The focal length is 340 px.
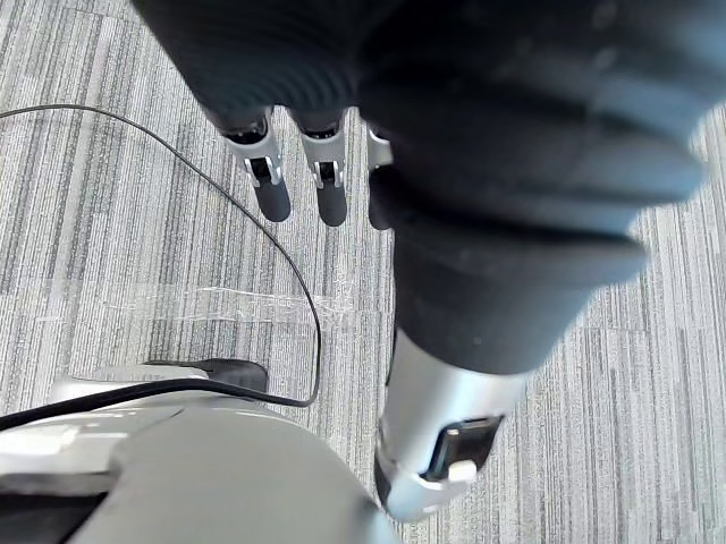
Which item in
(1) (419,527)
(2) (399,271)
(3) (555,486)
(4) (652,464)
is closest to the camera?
(2) (399,271)

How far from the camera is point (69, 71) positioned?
54.3 cm

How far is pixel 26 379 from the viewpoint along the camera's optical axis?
48.5cm

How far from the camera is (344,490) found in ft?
0.369

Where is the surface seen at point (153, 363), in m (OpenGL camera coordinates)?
(-0.340, -0.126, -0.531)

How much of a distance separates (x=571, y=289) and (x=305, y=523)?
0.088 meters

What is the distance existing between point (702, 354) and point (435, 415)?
1207mm

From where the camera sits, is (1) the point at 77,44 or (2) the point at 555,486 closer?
(1) the point at 77,44

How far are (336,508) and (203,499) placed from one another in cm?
3.7

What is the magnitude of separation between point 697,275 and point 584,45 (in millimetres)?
1241

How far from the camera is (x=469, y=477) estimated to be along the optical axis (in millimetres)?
88

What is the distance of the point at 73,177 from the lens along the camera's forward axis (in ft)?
1.738

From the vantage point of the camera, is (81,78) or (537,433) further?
(537,433)

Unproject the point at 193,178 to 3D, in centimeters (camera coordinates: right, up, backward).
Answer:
(-30.3, 17.3, -57.8)

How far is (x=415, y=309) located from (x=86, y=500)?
0.114 meters

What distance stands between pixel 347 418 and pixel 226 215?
1.339ft

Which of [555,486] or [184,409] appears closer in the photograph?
[184,409]

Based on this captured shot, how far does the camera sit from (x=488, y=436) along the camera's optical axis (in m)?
0.078

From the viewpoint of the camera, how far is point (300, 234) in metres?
0.618

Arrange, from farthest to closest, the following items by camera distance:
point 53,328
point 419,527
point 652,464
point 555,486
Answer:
1. point 652,464
2. point 555,486
3. point 419,527
4. point 53,328

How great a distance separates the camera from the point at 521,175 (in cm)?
4.5

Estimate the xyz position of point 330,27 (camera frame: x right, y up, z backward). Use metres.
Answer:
(-0.006, 0.038, -0.051)

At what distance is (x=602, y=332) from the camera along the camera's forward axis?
80.3 centimetres
